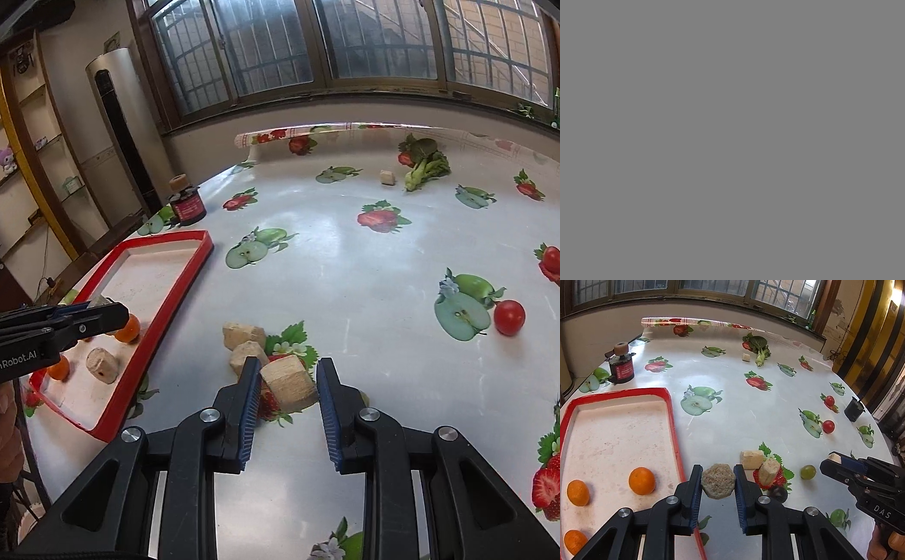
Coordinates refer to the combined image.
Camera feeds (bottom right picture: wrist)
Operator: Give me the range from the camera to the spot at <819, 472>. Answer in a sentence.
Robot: It's 0.264 m away.
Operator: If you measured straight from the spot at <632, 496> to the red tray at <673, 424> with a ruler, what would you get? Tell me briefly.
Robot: About 0.119 m.
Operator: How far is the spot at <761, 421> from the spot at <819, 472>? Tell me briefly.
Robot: Best guess: 0.156 m.
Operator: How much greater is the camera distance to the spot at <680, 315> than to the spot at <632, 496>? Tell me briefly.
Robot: Roughly 0.909 m.
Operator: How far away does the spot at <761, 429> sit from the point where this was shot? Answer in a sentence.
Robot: I'd estimate 0.301 m.
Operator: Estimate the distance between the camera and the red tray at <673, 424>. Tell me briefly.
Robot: 0.223 m from the camera.
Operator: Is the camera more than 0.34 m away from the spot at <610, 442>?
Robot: no
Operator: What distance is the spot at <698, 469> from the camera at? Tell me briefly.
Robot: 0.110 m.
